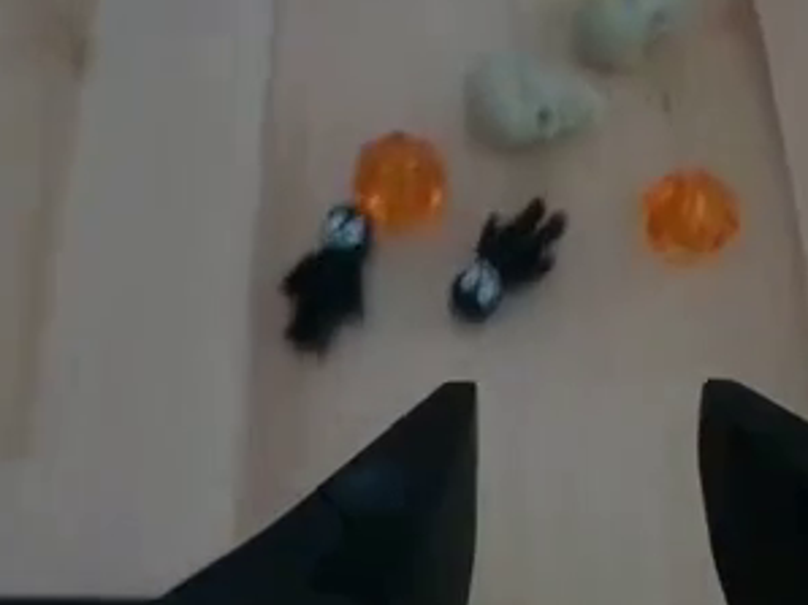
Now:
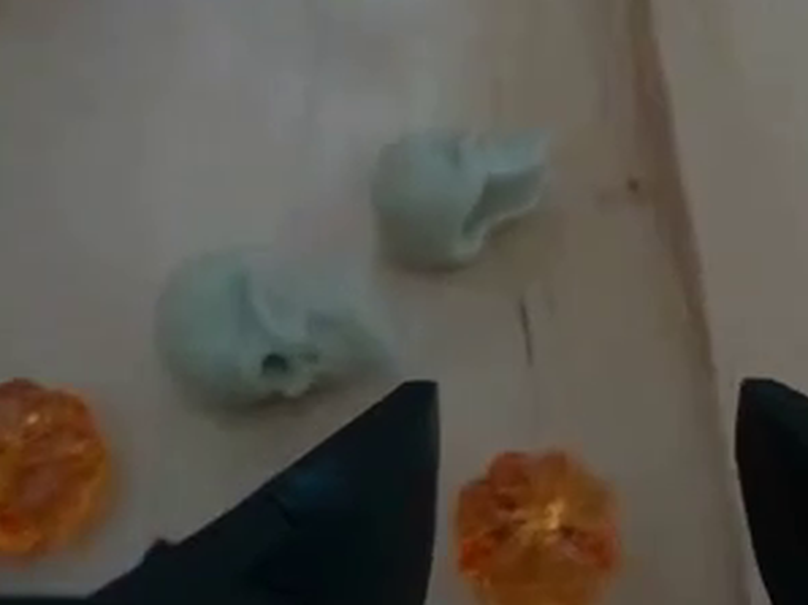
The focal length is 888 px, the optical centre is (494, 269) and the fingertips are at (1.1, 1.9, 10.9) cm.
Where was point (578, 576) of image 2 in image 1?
[714, 233]
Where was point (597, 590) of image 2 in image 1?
[727, 239]
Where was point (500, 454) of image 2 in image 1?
[667, 172]
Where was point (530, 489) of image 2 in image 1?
[684, 191]
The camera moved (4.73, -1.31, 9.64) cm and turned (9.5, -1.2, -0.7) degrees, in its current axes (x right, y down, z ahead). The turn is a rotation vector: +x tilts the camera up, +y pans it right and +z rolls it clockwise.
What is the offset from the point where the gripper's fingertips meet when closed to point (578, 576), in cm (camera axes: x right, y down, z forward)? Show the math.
Match in image 1: (714, 233)
Lens distortion: small
Without the rotation = (714, 233) rotated by (-9.5, 1.2, 0.7) degrees = (735, 384)
Disparity in y = 384 − 576 = -192 px
Pixels from centre = 384 − 269 = 115 px
Depth = (focal length × move down − pixels from centre × move ahead) / disparity = (888 × (-1.31) − 115 × 9.64) / (-192) = (-1163.28 − 1108.6) / (-192) = -2271.88 / (-192) = 11.8 cm
Right of the camera = (x − centre x) × depth / focal length = (578 − 494) × 11.8 / 888 = 1.1 cm
Down from the camera = (y − centre y) × depth / focal length = (576 − 269) × 11.8 / 888 = 4.1 cm
Offset = (right, down, depth) − fingertips = (1.1, 4.1, 11.8) − (1.1, 1.9, 10.9) = (0.0, 2.2, 0.9) cm
Between the fingers? no
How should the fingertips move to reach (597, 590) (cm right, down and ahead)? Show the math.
Match in image 1: (727, 239)
Lens distortion: small
Without the rotation = (727, 239) rotated by (-9.5, 1.2, 0.7) degrees = (749, 390)
Disparity in y = 390 − 590 = -200 px
Pixels from centre = 390 − 269 = 121 px
Depth = (focal length × move down − pixels from centre × move ahead) / disparity = (888 × (-1.31) − 121 × 9.64) / (-200) = (-1163.28 − 1166.44) / (-200) = -2329.72 / (-200) = 11.6 cm
Right of the camera = (x − centre x) × depth / focal length = (597 − 494) × 11.6 / 888 = 1.3 cm
Down from the camera = (y − centre y) × depth / focal length = (590 − 269) × 11.6 / 888 = 4.2 cm
Offset = (right, down, depth) − fingertips = (1.3, 4.2, 11.6) − (1.1, 1.9, 10.9) = (0.2, 2.3, 0.7) cm
Between the fingers? no
